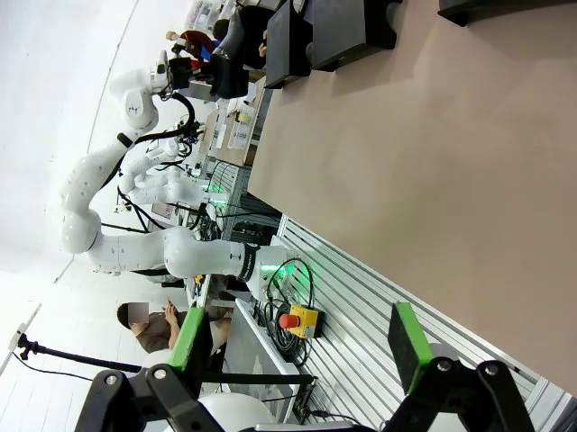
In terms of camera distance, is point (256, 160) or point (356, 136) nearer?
point (356, 136)

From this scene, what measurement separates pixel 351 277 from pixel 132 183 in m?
1.524

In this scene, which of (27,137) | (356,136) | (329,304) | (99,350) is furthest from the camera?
(27,137)

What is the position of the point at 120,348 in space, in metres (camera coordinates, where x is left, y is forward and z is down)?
(1.799, 2.976, 1.350)

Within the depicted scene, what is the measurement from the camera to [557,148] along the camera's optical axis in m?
0.237

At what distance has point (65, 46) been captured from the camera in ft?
12.420

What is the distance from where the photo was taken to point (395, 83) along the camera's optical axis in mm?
499

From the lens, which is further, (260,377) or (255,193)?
(255,193)

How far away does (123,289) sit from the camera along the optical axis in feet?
13.254

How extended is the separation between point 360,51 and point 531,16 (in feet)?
1.138

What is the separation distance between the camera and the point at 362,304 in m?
0.693

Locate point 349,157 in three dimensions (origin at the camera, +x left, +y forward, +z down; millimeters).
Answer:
(-114, 600, -124)

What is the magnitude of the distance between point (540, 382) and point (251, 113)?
6.793ft

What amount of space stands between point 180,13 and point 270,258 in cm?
531.9

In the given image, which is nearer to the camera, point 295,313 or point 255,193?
point 295,313

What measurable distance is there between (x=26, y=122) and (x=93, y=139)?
1262mm

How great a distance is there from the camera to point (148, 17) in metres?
4.292

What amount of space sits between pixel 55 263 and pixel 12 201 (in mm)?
1289

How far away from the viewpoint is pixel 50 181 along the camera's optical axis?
4010 millimetres

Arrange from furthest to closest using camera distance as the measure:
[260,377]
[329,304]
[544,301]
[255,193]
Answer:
[255,193] → [329,304] → [260,377] → [544,301]

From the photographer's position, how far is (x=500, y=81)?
306mm

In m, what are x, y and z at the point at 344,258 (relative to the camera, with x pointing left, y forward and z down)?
(-0.138, 0.792, 0.090)

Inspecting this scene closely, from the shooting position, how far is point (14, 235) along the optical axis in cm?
385.8
